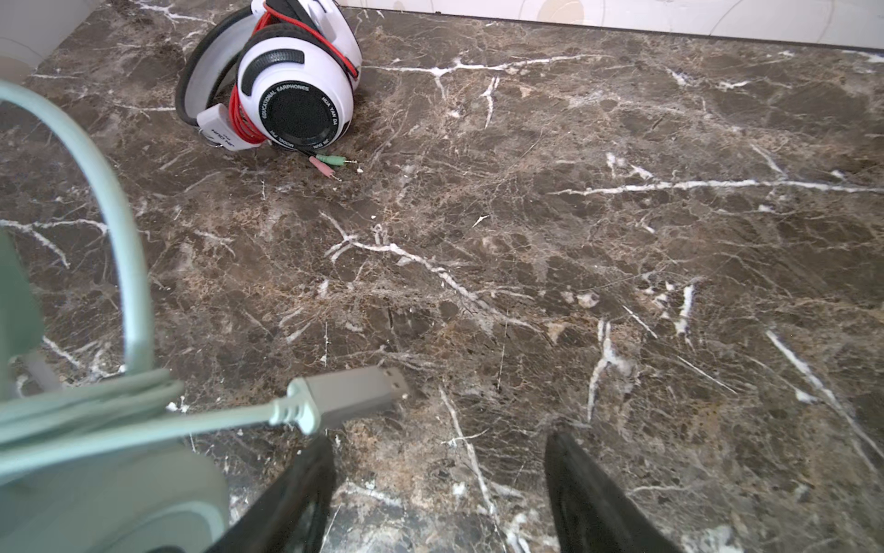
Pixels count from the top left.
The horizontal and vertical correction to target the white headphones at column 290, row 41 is 12 cm to the left and 13 cm up.
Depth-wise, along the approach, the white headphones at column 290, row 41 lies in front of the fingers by 24 cm.
